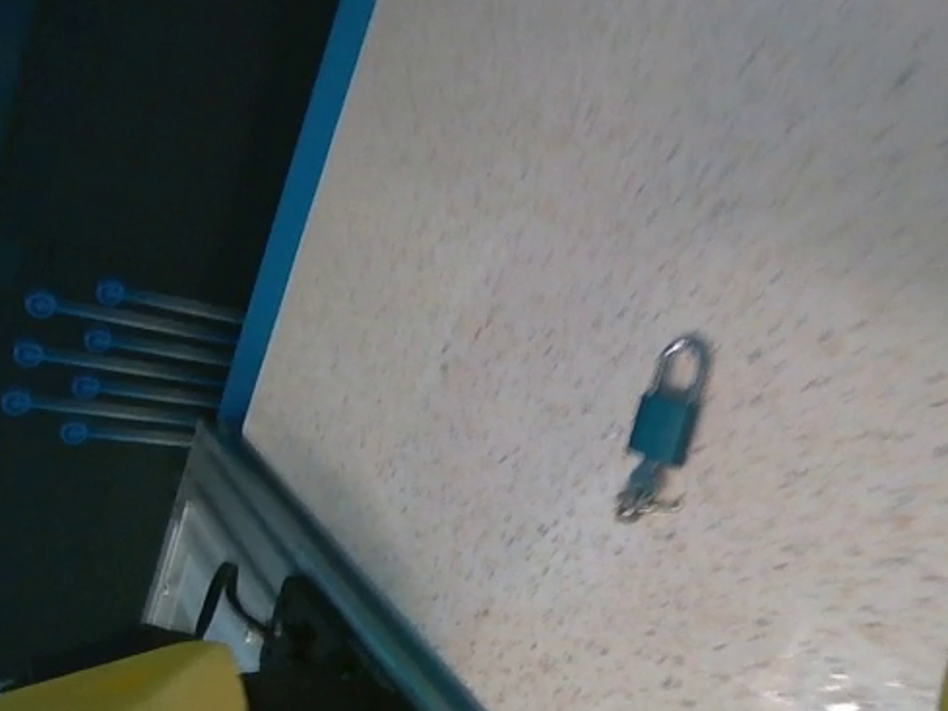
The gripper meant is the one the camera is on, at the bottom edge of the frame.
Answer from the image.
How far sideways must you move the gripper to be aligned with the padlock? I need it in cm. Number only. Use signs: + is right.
3.1
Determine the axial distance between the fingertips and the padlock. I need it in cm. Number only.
18.7
